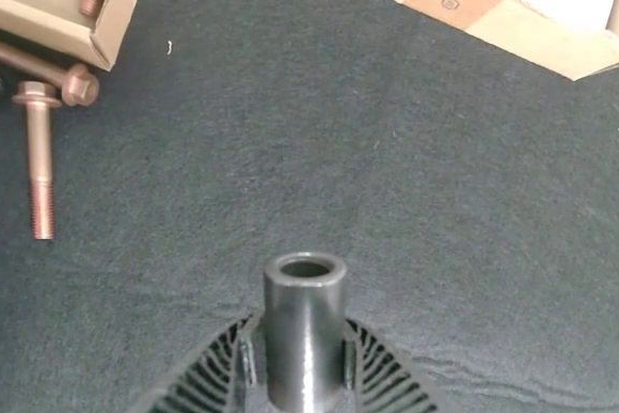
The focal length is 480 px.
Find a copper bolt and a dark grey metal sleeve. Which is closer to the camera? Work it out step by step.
Copper bolt: pixel (36, 96), depth ≈ 22.6 cm
Dark grey metal sleeve: pixel (310, 397), depth ≈ 12.3 cm
Comparison: 12.3 < 22.6
Answer: dark grey metal sleeve
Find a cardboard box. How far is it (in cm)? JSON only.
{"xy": [575, 37], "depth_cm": 25.8}
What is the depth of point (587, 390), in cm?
31.5
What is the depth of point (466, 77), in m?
0.29
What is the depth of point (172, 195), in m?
0.25
